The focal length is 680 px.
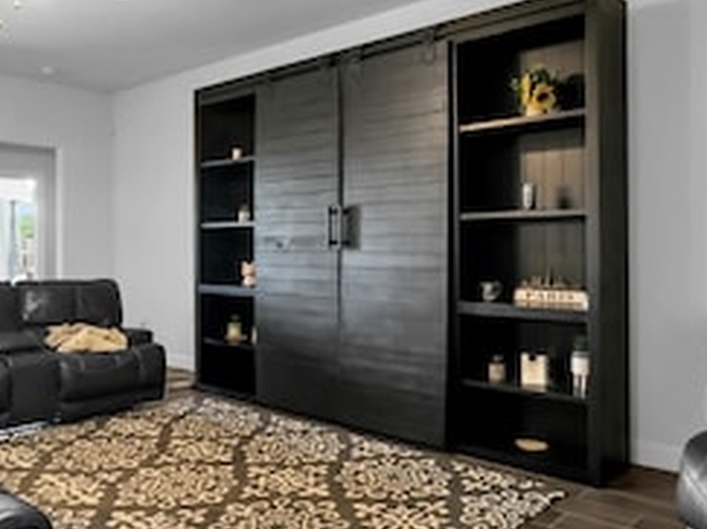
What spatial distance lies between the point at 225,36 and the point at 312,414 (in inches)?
117

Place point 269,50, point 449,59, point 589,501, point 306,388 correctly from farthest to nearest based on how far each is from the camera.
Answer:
1. point 269,50
2. point 306,388
3. point 449,59
4. point 589,501

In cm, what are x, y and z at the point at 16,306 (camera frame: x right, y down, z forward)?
(-243, 28, 498)

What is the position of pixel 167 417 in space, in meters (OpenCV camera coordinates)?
(-1.24, 1.00, 4.63)

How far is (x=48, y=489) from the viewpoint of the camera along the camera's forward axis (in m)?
3.32

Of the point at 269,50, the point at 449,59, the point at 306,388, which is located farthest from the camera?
the point at 269,50

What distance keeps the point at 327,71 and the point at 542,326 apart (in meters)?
2.10

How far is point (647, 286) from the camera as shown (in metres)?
3.50

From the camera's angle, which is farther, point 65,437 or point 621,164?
point 65,437

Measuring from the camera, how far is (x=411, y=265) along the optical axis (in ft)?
12.9

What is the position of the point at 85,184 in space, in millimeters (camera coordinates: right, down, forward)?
(-2723, -845, 6920)

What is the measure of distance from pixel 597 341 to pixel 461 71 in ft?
5.51

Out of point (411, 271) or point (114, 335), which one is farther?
point (114, 335)

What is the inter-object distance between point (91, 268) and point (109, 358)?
2.61m

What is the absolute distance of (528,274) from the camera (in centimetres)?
394

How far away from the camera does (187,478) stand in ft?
11.3

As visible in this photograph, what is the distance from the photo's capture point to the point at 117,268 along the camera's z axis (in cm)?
713

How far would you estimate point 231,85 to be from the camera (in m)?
4.98

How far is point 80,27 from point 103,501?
3.47 meters

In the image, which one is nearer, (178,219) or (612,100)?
(612,100)

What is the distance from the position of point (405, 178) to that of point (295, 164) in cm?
98

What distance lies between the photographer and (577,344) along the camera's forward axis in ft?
11.6

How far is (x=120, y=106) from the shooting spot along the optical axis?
7.02 metres
